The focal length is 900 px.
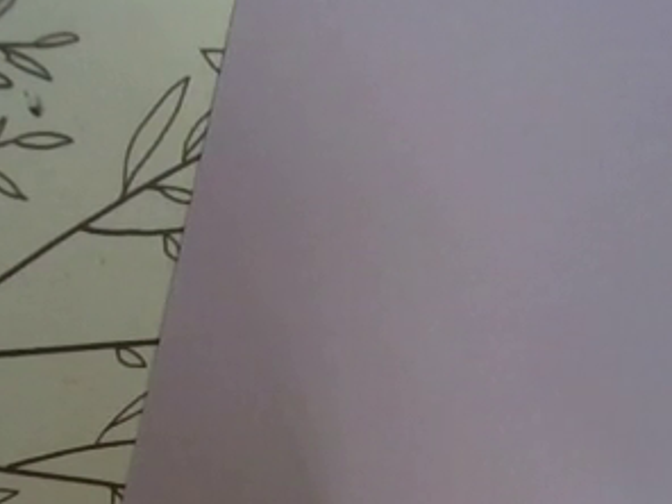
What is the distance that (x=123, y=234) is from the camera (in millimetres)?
67

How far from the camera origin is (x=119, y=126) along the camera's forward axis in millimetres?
64

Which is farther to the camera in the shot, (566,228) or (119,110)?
(566,228)

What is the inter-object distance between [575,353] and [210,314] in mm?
55

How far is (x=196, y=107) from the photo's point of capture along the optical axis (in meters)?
0.07

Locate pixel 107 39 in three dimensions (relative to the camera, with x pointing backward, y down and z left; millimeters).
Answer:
(-62, -15, 16)

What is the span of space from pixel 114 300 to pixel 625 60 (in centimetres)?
6.2

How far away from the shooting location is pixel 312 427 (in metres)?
0.09

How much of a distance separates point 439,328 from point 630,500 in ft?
0.19

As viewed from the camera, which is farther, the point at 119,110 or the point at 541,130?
the point at 541,130

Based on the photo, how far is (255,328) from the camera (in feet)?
0.26

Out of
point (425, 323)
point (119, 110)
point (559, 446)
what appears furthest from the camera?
point (559, 446)

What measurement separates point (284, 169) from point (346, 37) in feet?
0.04

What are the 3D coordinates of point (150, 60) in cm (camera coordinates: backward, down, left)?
(-6.4, -1.4, 1.3)

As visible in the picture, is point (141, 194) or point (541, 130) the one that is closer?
point (141, 194)

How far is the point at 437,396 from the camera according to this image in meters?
0.10

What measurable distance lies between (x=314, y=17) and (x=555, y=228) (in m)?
0.04

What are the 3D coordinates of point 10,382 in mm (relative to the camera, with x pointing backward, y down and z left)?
(-65, 10, 24)

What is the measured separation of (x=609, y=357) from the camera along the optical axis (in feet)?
0.38

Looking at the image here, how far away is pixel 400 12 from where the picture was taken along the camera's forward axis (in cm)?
7.7

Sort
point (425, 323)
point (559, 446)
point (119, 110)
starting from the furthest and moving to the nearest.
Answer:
1. point (559, 446)
2. point (425, 323)
3. point (119, 110)

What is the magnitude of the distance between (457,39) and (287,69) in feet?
0.06

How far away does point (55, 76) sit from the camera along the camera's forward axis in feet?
0.20
